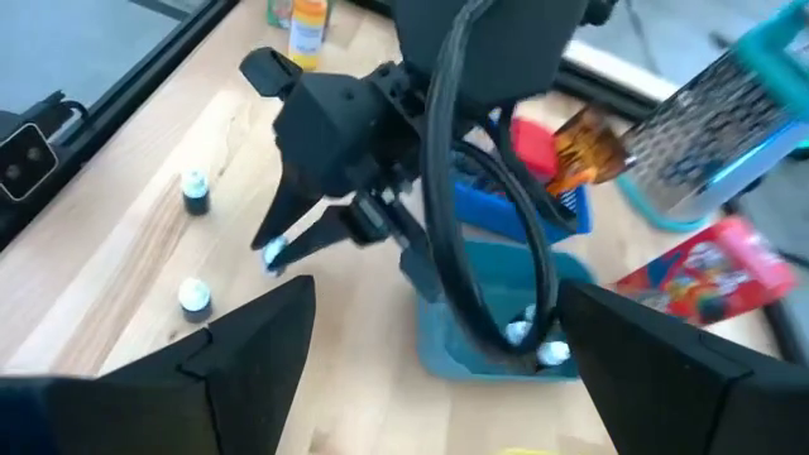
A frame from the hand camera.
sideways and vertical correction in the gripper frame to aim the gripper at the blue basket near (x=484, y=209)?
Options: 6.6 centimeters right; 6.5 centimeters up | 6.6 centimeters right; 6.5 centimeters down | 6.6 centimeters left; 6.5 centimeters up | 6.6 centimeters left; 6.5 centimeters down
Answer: 6.6 centimeters right; 6.5 centimeters down
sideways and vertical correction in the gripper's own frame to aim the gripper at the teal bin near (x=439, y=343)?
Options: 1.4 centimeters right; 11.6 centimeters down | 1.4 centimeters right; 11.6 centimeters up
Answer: 1.4 centimeters right; 11.6 centimeters down
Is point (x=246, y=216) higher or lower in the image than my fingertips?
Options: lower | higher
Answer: higher
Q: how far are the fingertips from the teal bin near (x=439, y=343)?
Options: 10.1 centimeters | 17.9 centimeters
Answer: 17.9 centimeters
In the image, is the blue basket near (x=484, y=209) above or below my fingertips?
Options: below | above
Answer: above
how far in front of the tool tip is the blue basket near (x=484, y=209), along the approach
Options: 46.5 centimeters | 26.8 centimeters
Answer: 26.8 centimeters
